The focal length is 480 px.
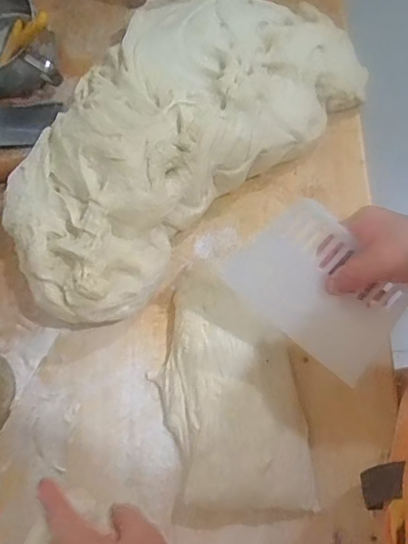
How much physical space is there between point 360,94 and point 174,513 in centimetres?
56.4

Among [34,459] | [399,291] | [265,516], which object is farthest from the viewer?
[34,459]

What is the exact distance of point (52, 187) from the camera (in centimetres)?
57.0

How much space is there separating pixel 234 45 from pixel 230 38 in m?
0.012

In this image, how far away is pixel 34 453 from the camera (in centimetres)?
55.3

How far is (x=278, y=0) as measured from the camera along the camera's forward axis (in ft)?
2.349

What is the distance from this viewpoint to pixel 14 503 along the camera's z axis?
0.544m

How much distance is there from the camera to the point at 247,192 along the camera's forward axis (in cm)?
63.1

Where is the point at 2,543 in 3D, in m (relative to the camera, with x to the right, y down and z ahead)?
(-0.198, 0.276, 0.535)

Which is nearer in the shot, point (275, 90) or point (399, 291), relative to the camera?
point (399, 291)

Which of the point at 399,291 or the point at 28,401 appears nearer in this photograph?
the point at 399,291

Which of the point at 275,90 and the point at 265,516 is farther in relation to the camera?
the point at 275,90

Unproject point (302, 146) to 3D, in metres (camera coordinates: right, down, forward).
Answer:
(0.133, -0.166, 0.613)

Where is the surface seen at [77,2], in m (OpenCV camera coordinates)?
(-0.187, -0.414, 0.757)

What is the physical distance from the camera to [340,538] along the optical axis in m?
0.478

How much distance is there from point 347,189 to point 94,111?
326 millimetres

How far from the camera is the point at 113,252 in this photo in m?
0.535

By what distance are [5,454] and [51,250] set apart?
0.738 ft

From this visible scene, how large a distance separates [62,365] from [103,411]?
7.5 cm

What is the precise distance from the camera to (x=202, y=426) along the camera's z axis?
1.678 feet

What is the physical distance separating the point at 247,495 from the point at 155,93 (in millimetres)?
447

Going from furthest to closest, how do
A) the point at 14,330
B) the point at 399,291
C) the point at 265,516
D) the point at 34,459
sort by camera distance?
1. the point at 14,330
2. the point at 34,459
3. the point at 265,516
4. the point at 399,291

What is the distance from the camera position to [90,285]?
1.727ft
